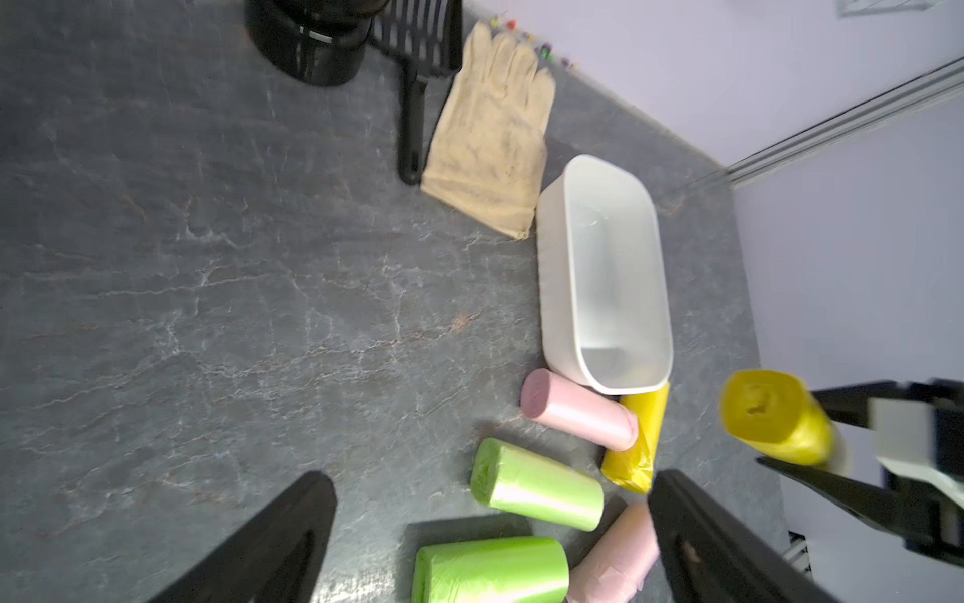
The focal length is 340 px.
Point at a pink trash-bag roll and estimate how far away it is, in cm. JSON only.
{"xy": [557, 403], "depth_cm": 32.2}
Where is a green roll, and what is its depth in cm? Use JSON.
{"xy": [520, 482], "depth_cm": 28.9}
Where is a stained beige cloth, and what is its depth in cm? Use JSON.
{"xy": [487, 154], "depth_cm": 38.2}
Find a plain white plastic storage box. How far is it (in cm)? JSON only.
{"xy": [607, 335], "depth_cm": 44.2}
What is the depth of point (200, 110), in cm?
24.7
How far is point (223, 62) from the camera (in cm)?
26.0
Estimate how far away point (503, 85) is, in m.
0.407
